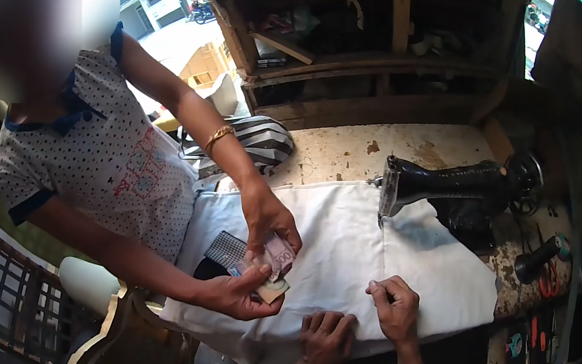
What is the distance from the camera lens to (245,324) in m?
0.408

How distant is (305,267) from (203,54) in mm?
2921

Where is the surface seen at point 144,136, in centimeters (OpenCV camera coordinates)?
(-27.2, -9.2, 38.8)

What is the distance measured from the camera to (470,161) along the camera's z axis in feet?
1.770

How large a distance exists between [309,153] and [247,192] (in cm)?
38.2

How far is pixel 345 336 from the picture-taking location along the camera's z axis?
1.121 feet

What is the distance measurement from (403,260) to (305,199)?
26.5cm

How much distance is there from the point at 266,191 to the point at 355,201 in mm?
283

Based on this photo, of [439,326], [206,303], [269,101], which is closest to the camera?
[206,303]

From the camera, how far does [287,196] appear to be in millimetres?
590

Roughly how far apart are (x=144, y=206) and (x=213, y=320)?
0.286 metres

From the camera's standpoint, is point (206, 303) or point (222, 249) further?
point (222, 249)

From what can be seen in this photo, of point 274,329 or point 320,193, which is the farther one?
point 320,193

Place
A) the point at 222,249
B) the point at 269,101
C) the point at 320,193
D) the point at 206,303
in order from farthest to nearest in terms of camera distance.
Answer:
the point at 269,101, the point at 320,193, the point at 222,249, the point at 206,303

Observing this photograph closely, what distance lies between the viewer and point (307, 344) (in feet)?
1.158

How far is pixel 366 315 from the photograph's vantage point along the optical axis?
38.8 centimetres

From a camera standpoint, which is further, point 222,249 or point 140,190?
point 222,249

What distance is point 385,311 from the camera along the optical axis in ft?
1.075

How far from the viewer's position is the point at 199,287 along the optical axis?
285 mm

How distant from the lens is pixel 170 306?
460mm

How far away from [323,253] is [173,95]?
42.5 centimetres

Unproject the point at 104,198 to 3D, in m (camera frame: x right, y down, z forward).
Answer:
(-0.333, 0.023, 0.339)

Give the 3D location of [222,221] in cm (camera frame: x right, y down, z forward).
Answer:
(-17.2, 10.0, 58.8)
